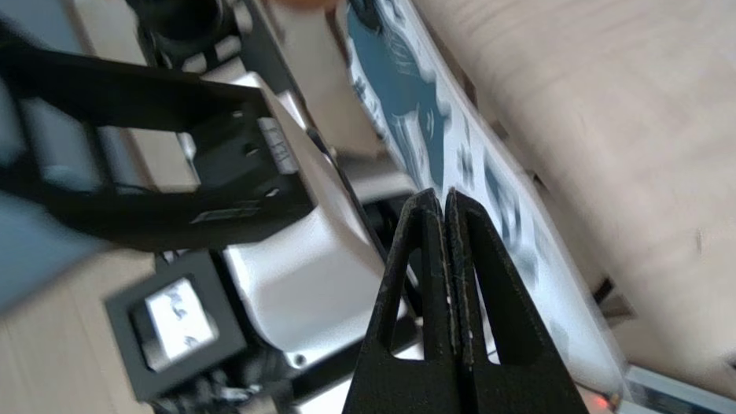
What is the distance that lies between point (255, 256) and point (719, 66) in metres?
0.33

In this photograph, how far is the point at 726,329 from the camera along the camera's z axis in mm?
284

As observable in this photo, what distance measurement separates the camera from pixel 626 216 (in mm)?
323

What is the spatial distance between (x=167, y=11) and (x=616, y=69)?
0.48 metres

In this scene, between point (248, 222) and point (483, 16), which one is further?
point (483, 16)

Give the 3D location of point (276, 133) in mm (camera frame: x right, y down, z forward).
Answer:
(-55, -44, 313)

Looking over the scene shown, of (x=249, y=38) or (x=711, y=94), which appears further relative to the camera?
(x=249, y=38)

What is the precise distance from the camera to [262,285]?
0.31 m

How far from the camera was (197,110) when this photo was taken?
30.3 cm

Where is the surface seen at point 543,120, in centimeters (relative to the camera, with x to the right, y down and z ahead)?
(12.7, -6.2, 36.2)

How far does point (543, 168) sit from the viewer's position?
1.165 ft

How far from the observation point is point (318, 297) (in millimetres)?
363

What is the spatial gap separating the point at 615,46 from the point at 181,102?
0.30 meters

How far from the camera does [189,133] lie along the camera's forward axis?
310 millimetres

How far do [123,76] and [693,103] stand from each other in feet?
1.14

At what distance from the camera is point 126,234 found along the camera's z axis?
230mm

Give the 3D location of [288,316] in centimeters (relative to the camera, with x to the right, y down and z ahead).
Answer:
(-5.7, 7.8, 36.7)

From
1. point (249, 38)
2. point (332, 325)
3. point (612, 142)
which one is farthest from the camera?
point (249, 38)

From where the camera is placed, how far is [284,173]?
0.969 feet

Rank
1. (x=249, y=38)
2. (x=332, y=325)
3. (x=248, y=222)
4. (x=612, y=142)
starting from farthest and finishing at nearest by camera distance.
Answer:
(x=249, y=38) → (x=332, y=325) → (x=612, y=142) → (x=248, y=222)

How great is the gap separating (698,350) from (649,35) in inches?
8.68

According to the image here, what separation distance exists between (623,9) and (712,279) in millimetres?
205

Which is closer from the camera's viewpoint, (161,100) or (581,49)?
(161,100)
